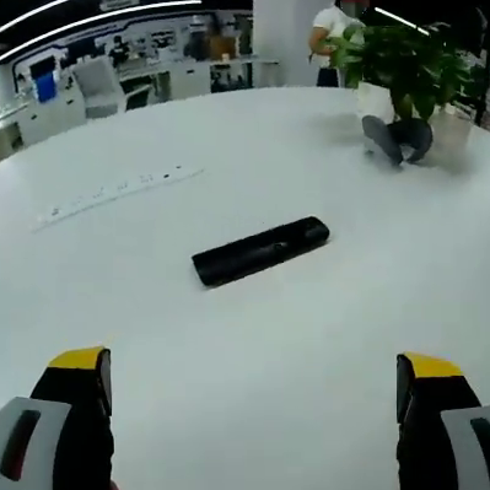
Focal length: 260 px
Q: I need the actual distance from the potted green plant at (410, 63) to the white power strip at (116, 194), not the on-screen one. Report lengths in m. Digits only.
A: 0.600
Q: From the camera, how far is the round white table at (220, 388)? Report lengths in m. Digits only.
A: 0.168
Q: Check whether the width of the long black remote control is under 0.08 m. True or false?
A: True.
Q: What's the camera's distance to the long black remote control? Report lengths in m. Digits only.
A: 0.264
